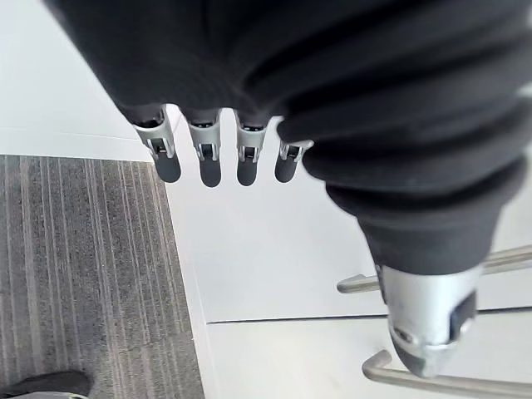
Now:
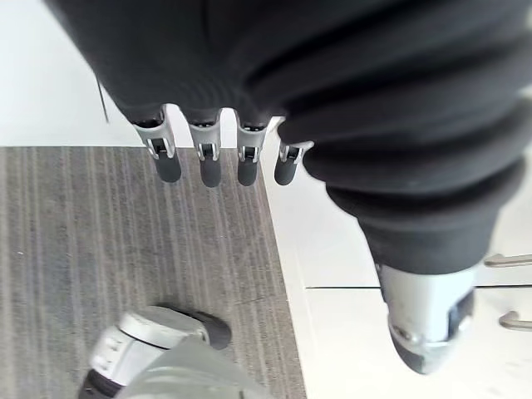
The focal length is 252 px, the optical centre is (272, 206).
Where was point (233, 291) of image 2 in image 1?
[117, 335]
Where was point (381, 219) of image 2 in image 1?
on the gripper
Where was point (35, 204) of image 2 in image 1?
out of view
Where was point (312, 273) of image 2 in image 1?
[214, 303]
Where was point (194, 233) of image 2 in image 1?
[63, 264]
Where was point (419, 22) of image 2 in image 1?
on the gripper
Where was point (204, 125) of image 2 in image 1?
on the gripper
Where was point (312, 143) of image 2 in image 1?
on the gripper
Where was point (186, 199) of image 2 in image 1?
[54, 221]
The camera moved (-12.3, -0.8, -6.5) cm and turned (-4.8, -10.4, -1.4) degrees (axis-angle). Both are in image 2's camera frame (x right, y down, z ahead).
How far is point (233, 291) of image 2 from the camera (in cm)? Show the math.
Same point in image 1: (117, 335)
Lens distortion: small
Without the rotation = (117, 335) rotated by (4.8, 10.4, 1.4) degrees = (176, 297)
Shift in x = 176 - 233 = -57 px
Pixels from centre = 176 - 272 = -96 px
Depth = (focal length * move right - pixels from centre * move ahead) / shift = (252 * (-12.3) - (-96) * (-6.5)) / (-57) = (-3099.6 - 624) / (-57) = -3723.6 / (-57) = 65.3 cm
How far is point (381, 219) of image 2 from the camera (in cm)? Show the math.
Same point in image 1: it moves with the camera, so can't triangulate
Depth by eye: about 6.7 cm
